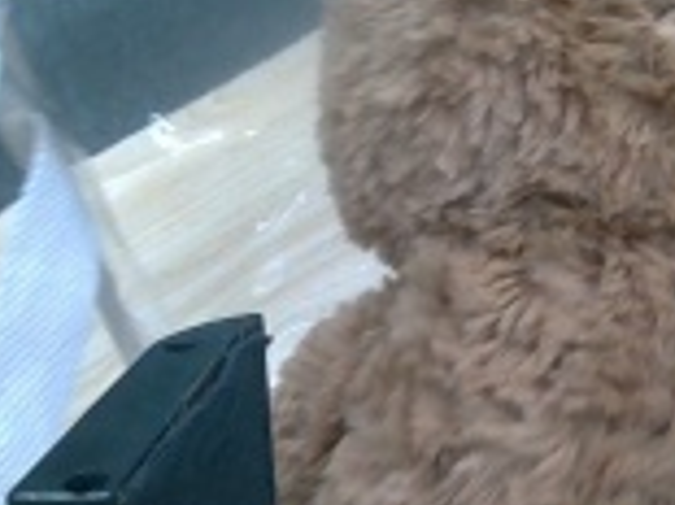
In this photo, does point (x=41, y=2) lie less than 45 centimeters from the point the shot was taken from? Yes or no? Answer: Yes.
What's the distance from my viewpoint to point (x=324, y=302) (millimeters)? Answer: Roughly 399 millimeters.
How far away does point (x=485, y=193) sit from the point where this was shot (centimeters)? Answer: Roughly 15.9 centimeters.
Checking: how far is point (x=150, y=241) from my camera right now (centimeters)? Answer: Roughly 42.7 centimeters.
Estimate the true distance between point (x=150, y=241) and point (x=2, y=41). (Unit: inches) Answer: Roughly 8.9 inches.
